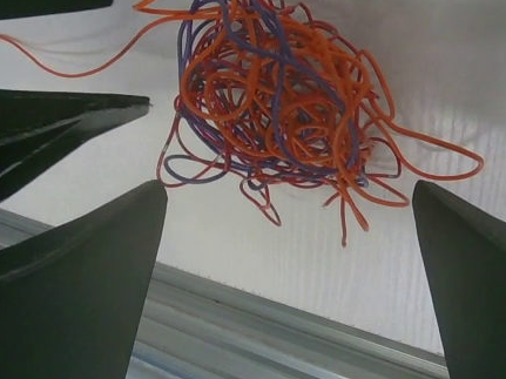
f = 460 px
In a depth map where nearer surfaces are rendered brighter, which of the aluminium rail at (299, 325) or the wad at (271, 102) would appear darker?
the aluminium rail
Moving the wad at (271, 102) and the aluminium rail at (299, 325) only sideways so that one eclipses the other as seen from the camera, which does the eclipsing, the wad at (271, 102) or the aluminium rail at (299, 325)?
the wad
